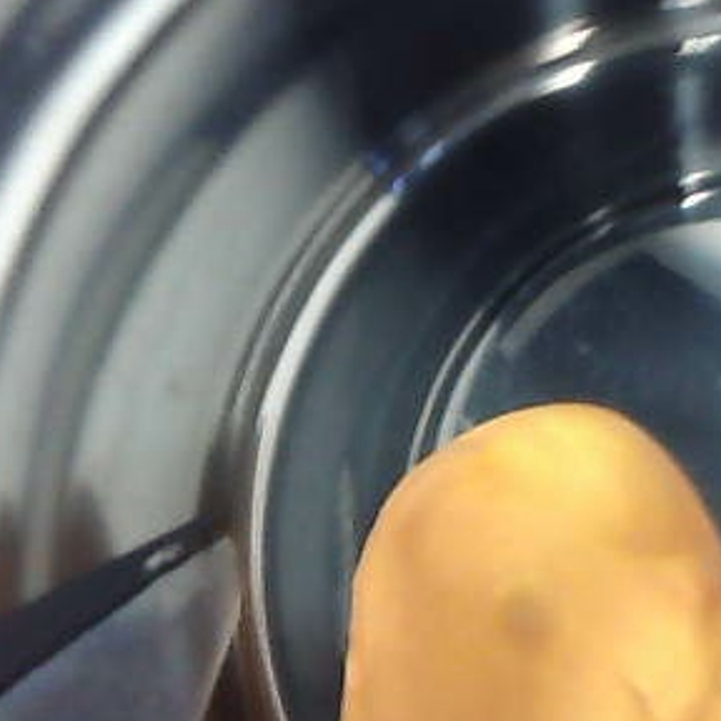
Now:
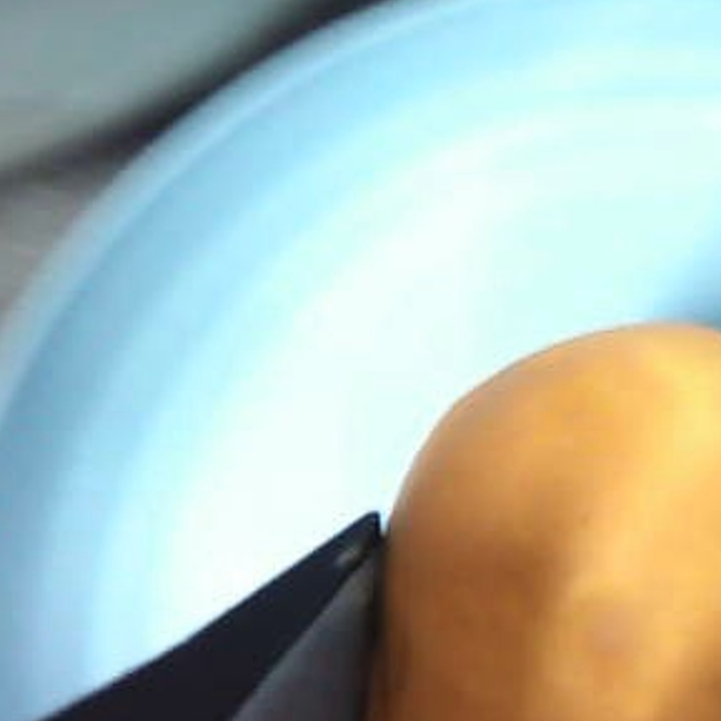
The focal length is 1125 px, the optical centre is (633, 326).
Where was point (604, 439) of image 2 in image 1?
moved
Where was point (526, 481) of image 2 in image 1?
moved
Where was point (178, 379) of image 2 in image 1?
out of view
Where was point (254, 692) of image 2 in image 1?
on the gripper
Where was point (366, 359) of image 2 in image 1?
out of view
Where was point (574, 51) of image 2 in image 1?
out of view
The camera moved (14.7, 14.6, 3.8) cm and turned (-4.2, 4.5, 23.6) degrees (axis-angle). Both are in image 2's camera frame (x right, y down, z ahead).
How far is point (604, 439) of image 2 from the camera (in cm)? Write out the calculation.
Same point in image 1: it moved, so can't triangulate
Depth ≈ 10.3 cm
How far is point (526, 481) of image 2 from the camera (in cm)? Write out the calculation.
Same point in image 1: it moved, so can't triangulate
Depth ≈ 10.2 cm
